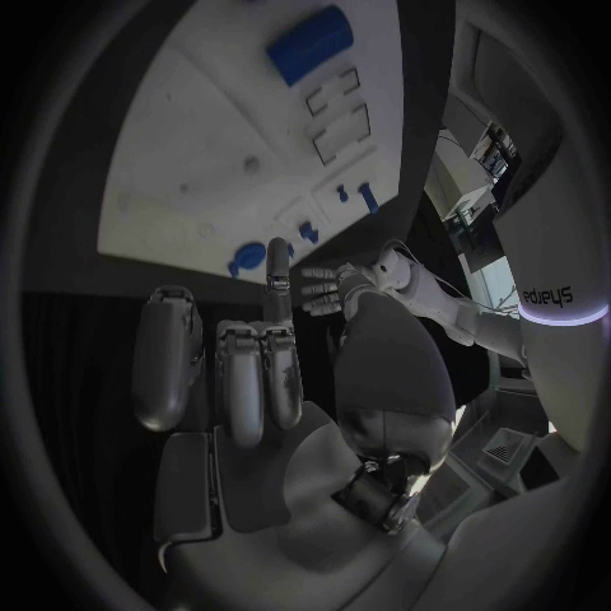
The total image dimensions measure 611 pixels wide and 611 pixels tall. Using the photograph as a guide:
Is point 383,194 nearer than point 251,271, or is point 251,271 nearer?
point 383,194

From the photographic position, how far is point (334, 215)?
1.017 ft

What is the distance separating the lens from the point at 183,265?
24.6 cm

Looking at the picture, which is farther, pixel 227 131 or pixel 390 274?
pixel 390 274

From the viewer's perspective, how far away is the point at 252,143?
13.4 centimetres

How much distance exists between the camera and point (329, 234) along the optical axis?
369 millimetres

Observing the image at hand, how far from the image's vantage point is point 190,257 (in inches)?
9.47

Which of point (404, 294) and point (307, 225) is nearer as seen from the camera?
point (307, 225)

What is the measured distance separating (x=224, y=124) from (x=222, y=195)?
0.236ft

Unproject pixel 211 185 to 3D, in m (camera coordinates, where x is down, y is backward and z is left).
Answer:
(-0.100, -0.151, 0.096)

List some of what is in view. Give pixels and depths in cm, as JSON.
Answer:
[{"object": "board", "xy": [217, 154], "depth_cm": 12.7}]

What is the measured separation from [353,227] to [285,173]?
237 millimetres

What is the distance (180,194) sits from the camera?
137mm

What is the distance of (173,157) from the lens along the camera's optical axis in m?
0.10

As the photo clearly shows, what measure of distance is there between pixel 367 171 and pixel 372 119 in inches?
3.13

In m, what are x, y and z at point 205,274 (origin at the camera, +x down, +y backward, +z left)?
(-0.045, -0.303, 0.189)

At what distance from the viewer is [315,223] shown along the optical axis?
1.019 ft

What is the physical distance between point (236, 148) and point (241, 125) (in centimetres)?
2.0
